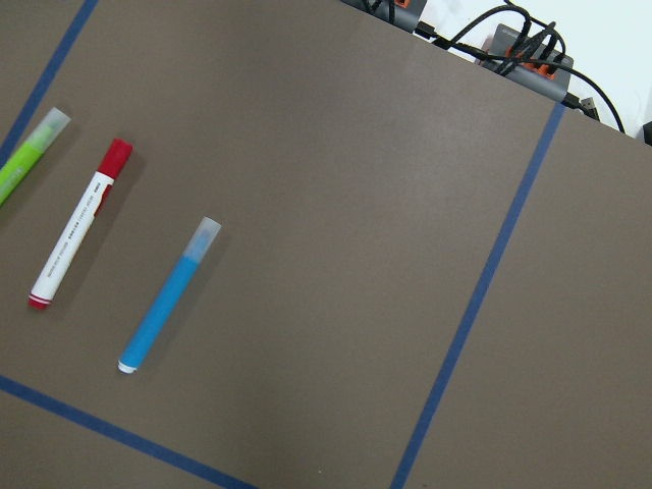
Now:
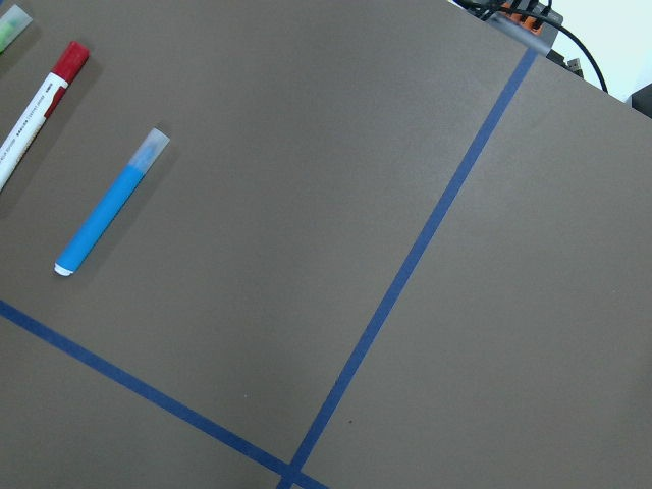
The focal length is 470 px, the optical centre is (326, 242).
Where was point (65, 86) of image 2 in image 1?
[112, 182]
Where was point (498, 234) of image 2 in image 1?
[548, 286]
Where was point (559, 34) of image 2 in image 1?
[572, 77]
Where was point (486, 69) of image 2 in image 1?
[518, 126]
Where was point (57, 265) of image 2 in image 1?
[121, 363]
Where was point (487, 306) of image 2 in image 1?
[545, 357]
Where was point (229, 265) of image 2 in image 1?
[291, 344]
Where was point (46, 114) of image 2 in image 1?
[95, 213]
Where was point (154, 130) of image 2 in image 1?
[205, 219]
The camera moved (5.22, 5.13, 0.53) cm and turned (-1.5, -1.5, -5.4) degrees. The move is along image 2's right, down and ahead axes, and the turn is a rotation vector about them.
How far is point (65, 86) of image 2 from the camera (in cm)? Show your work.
Same point in image 1: (112, 182)
Lens distortion: small
With the camera's turn undone = (112, 182) rotated by (1.5, 1.5, 5.4) degrees = (133, 151)
Disparity in x = 133 - 65 = 68 px
Pixels from centre = 133 - 326 = -193 px
Depth = (focal length × move right - pixels from centre × move ahead) / disparity = (470 × 5.22 - (-193) × 0.53) / 68 = (2453.4 - (-102.29)) / 68 = 2555.69 / 68 = 37.6 cm
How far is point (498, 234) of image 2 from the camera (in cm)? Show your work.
Same point in image 1: (548, 286)
Lens distortion: small
With the camera's turn undone = (548, 286) rotated by (1.5, 1.5, 5.4) degrees = (558, 296)
Disparity in y = 296 - 234 = 62 px
Pixels from centre = 296 - 242 = 54 px
Depth = (focal length × move down - pixels from centre × move ahead) / disparity = (470 × 5.13 - 54 × 0.53) / 62 = (2411.1 - 28.62) / 62 = 2382.48 / 62 = 38.4 cm
